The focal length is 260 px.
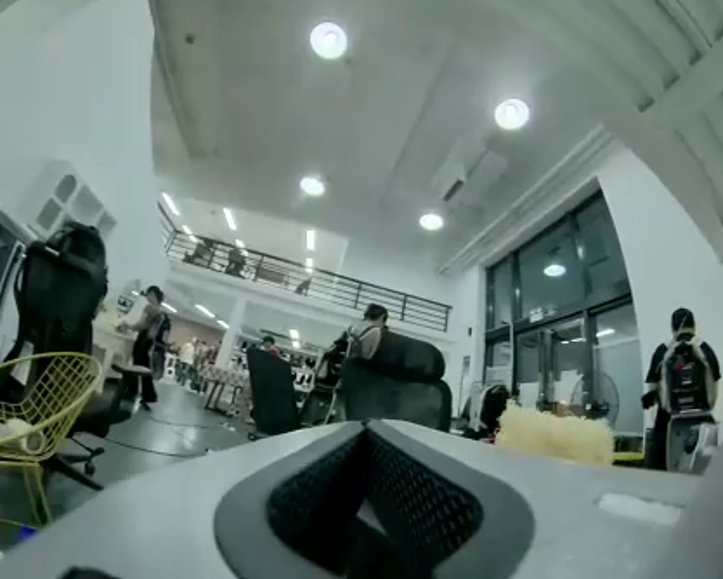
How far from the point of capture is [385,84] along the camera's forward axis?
408.4 cm

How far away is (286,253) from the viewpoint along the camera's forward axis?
709.5 centimetres

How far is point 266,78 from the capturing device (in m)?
4.259

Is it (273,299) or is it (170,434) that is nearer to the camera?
(170,434)

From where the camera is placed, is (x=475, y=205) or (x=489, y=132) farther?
(x=475, y=205)

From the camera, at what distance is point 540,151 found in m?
4.069

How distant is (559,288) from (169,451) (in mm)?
5726

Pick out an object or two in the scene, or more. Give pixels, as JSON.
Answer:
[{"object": "sponge", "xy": [557, 437]}]

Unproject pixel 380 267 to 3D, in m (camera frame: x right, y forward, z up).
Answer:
(0.517, 7.099, 0.591)

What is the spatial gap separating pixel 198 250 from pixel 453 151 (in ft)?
21.762

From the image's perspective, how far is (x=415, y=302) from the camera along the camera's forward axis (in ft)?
22.387

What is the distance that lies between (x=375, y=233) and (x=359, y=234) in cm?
44.4

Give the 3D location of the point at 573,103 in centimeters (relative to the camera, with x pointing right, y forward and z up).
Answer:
(364.1, 319.8, 323.6)

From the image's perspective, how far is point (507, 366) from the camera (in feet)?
15.129

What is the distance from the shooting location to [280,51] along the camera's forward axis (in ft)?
12.271

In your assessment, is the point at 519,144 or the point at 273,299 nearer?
the point at 519,144

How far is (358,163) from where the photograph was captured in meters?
5.817

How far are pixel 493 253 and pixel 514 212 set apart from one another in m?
1.147
